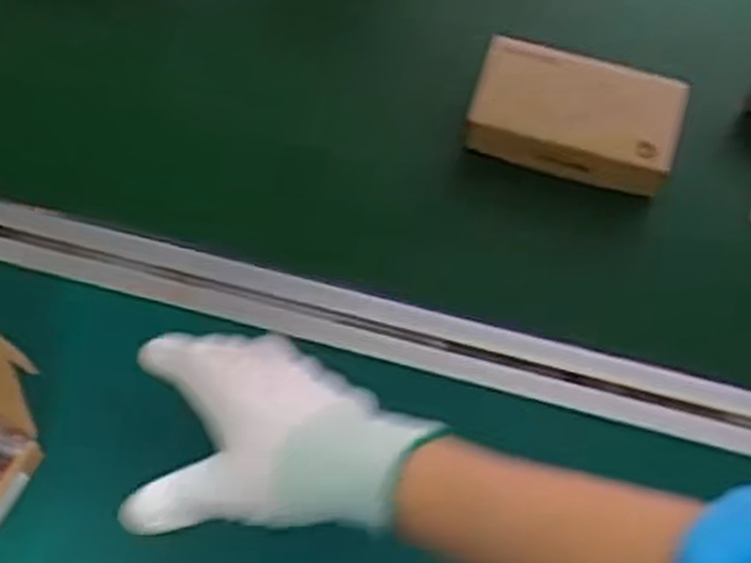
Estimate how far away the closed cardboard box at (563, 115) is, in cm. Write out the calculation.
Edge pixels: (473, 91), (678, 143)
True span ≈ 14.7 cm
Apparent span = √((678 - 473)² + (143 - 91)²) = 211 px
Focal length ≈ 980 px
Depth = focal length × true span / apparent span = 980 × 14.7 / 211 = 68.3 cm
